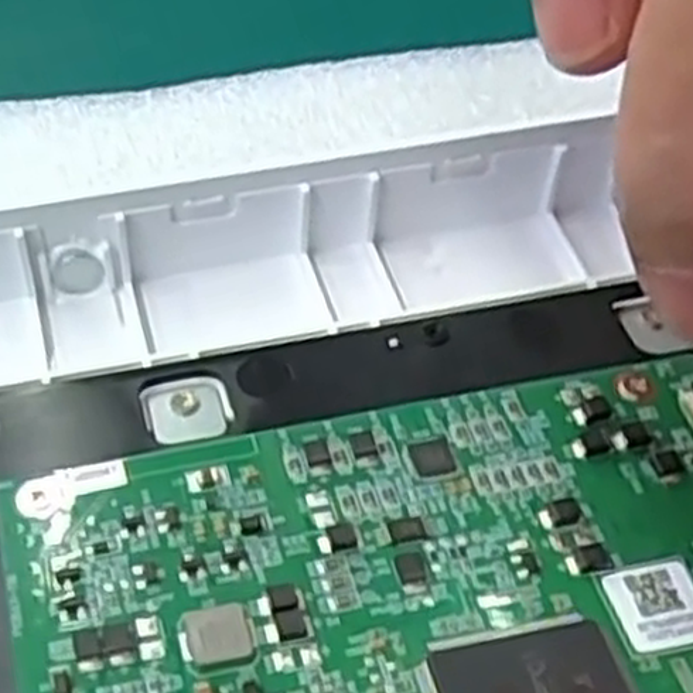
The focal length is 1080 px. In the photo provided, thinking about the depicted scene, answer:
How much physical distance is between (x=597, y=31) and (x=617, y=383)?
46mm

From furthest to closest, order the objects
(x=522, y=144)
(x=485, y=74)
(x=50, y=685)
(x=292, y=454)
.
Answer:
(x=485, y=74), (x=522, y=144), (x=292, y=454), (x=50, y=685)

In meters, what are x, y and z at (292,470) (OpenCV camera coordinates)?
(-0.007, 0.015, 0.134)

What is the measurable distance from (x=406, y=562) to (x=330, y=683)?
1.8cm

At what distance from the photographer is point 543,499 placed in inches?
5.31

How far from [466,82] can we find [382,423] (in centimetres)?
9.7

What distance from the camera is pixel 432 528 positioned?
131 millimetres

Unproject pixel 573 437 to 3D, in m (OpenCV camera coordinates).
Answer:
(0.028, 0.012, 0.142)

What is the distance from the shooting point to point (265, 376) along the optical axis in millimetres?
150

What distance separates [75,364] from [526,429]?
0.072m

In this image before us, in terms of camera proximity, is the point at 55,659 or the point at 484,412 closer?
the point at 55,659

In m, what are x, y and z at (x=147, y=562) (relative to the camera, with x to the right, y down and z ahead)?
(-0.023, 0.025, 0.124)

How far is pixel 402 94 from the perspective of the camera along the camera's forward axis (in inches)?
8.37

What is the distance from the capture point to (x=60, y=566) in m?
0.123

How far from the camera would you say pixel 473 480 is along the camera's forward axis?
13.6 centimetres

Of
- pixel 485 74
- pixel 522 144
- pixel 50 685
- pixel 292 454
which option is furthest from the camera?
pixel 485 74

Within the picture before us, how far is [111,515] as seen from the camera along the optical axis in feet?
0.419

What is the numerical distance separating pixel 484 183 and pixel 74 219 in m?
0.065

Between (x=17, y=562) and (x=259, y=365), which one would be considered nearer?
(x=17, y=562)

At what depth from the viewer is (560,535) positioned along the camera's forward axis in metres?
0.131

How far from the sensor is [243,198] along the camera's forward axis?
16.5cm

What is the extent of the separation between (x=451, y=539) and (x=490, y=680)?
0.019m

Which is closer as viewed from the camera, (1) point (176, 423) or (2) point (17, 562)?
(2) point (17, 562)
